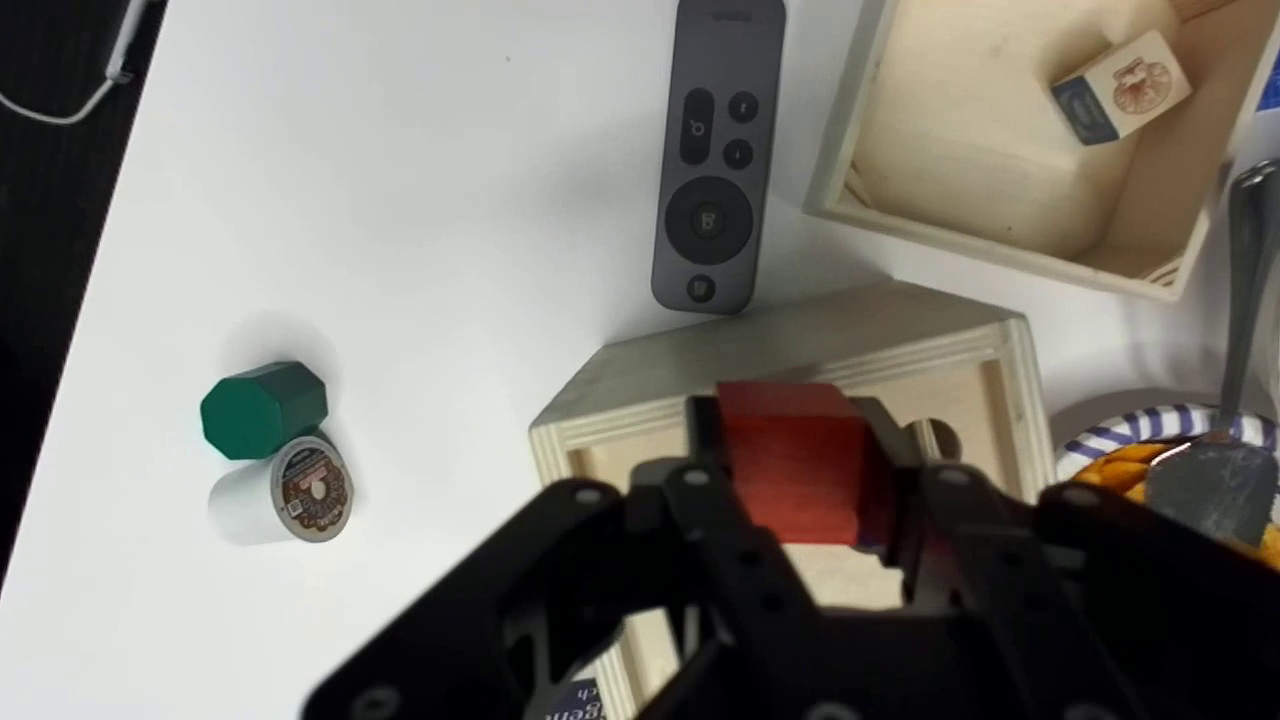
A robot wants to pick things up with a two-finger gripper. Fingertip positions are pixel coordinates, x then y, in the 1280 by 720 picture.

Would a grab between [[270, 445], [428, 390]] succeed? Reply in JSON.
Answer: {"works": false, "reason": "finger_hits_object"}

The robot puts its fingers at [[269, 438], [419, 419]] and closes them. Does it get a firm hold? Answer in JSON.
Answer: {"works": false, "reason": "finger_hits_object"}

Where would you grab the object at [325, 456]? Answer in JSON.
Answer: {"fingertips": [[198, 489], [347, 430]]}

